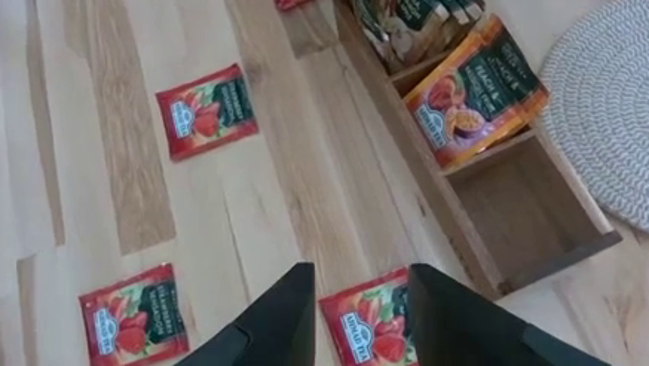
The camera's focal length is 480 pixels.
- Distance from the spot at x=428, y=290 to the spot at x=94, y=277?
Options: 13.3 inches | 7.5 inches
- 13.3 inches
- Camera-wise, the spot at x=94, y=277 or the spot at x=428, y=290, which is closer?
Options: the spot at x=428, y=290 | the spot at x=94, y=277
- the spot at x=428, y=290
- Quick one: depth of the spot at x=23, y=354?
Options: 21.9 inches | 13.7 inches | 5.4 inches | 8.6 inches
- 13.7 inches
